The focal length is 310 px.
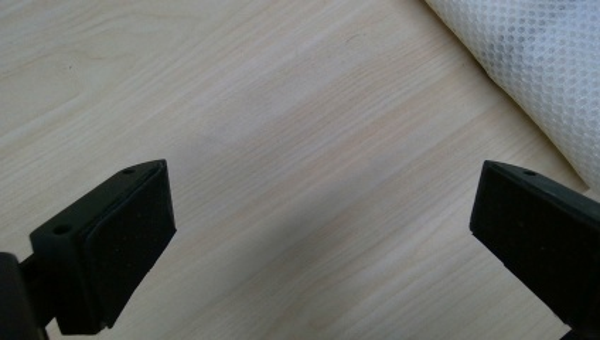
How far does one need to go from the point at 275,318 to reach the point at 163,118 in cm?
11.1

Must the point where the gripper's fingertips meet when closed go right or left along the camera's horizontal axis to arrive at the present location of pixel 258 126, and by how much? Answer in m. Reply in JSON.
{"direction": "left", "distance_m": 0.031}

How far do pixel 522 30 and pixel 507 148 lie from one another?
5.7 centimetres

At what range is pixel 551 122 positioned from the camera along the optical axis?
0.488 feet

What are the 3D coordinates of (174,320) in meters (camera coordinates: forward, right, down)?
(0.139, -0.057, 0.068)

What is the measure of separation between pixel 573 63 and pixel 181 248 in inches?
7.95

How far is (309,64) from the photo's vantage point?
0.535 feet

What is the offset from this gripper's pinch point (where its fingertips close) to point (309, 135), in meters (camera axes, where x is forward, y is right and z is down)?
(0.045, -0.005, -0.020)

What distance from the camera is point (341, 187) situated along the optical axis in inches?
6.01

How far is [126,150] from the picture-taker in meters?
0.151

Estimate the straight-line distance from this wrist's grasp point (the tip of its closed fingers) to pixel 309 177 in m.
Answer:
0.042

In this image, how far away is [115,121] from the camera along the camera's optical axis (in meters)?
0.153

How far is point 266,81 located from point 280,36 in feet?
0.089

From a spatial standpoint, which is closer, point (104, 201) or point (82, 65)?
point (104, 201)

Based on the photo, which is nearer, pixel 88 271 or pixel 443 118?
pixel 88 271

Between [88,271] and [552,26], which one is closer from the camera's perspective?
[88,271]

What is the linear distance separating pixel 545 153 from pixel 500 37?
0.065 meters

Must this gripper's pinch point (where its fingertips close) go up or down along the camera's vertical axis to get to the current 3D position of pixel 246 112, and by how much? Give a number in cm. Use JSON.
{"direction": "up", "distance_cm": 3.1}

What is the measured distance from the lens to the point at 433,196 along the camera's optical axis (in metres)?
0.154

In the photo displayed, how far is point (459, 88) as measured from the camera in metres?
0.165

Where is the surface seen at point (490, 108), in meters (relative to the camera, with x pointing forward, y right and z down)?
(0.163, 0.102, -0.033)

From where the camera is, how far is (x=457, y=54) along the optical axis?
168 millimetres

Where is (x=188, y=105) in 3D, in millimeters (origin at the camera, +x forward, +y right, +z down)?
(156, -57, -33)

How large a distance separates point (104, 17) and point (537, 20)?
0.217 m

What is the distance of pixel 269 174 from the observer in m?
0.152
